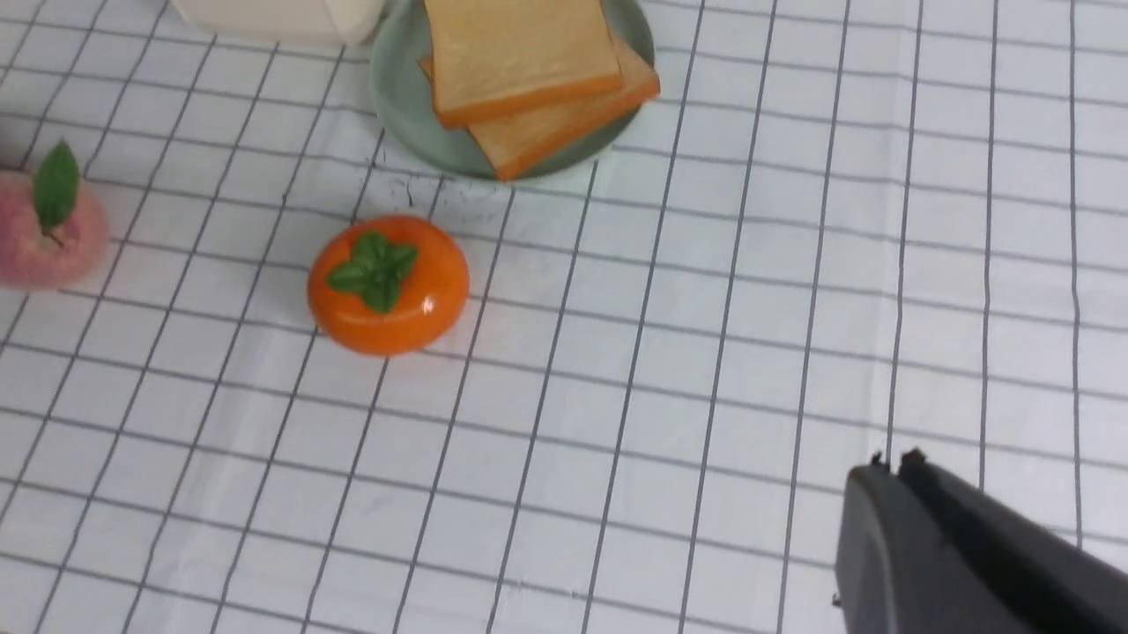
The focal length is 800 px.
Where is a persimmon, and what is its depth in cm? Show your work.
Location: (387, 283)
Opposite edges: (312, 312), (464, 260)
Span in the image = √((464 − 312)² + (312 − 260)²) = 161 px
True span ≈ 8.7 cm
Depth = focal length × true span / span in the image = 800 × 8.7 / 161 = 43.2 cm
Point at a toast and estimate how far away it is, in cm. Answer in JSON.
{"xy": [519, 54], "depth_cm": 48.8}
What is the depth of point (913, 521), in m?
0.09
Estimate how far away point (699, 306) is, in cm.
47.0
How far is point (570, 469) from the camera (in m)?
0.44
